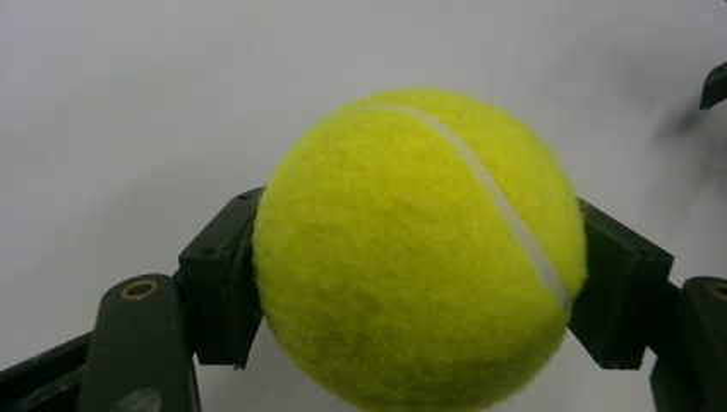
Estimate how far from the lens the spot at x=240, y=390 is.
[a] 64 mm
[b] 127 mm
b
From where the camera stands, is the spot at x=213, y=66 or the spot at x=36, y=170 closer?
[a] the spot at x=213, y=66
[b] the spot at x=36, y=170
b
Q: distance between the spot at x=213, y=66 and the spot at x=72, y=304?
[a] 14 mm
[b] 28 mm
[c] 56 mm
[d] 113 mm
d
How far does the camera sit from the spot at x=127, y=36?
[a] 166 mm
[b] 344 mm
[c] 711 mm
a
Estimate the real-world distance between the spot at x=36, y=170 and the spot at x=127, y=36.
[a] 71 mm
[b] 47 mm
a
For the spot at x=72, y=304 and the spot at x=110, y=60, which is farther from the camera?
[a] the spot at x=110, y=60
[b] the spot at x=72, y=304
a
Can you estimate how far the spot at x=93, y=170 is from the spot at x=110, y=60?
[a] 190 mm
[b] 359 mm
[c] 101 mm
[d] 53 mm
d
